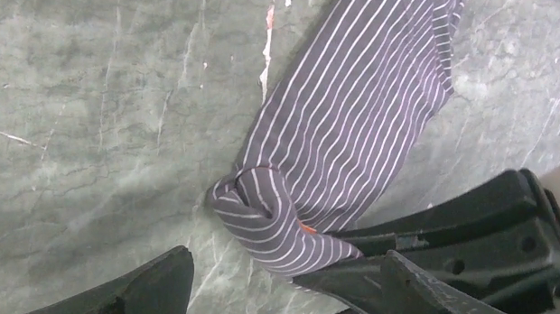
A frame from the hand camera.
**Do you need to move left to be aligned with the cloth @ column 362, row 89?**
no

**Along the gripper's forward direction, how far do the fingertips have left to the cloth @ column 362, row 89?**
4.7 in in the pointing direction.

